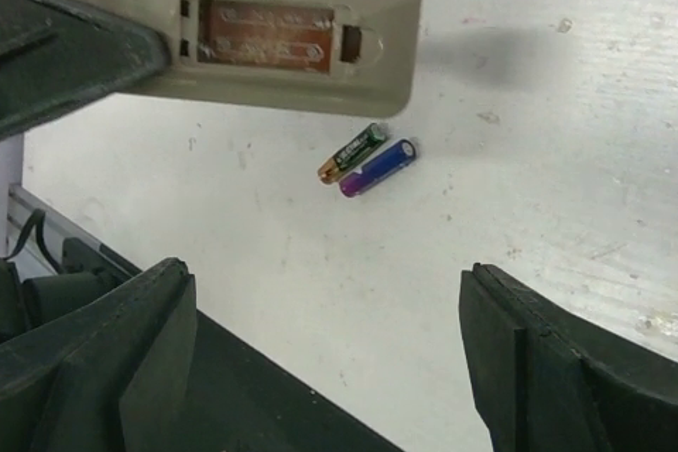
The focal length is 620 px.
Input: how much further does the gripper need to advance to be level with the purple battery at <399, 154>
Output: 10.7 centimeters
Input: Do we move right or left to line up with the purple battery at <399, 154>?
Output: right
